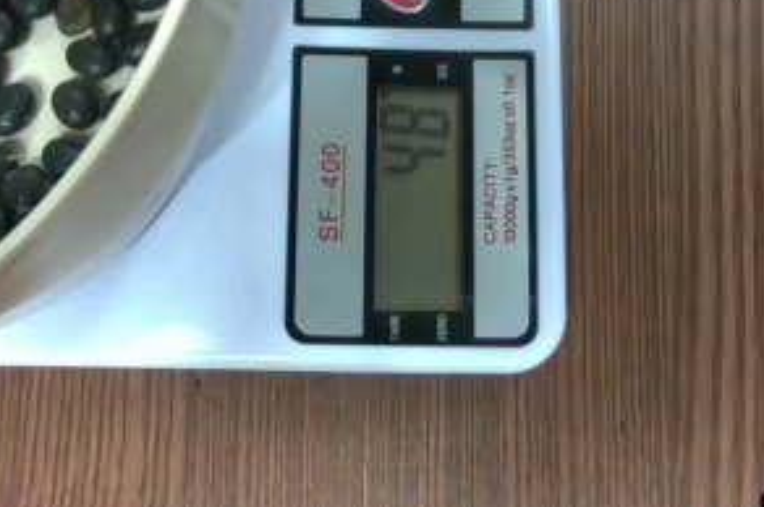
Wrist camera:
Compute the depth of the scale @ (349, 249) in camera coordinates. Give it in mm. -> 191 mm
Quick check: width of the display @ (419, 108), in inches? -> 0.8 in
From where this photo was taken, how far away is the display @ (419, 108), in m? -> 0.196 m
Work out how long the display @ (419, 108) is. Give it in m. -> 0.052 m
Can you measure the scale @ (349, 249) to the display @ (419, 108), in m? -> 0.036 m
